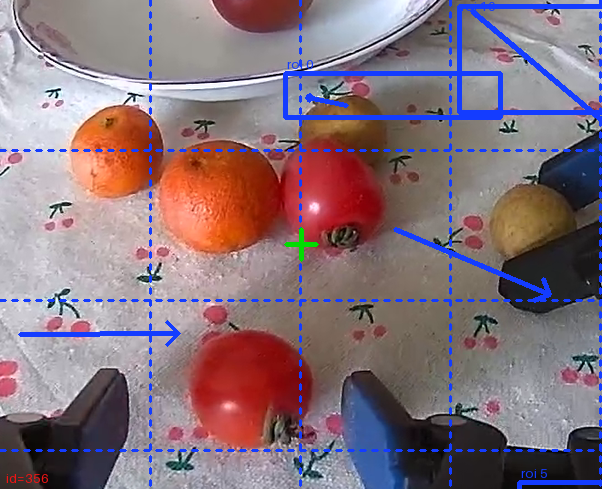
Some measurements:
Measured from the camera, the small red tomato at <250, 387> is 145 mm away.
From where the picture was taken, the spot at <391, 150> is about 222 mm away.
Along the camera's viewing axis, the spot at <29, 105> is 242 mm out.
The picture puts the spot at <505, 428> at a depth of 159 mm.
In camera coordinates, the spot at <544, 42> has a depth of 255 mm.
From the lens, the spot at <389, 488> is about 107 mm away.
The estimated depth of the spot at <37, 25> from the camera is 233 mm.
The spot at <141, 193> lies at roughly 214 mm from the camera.
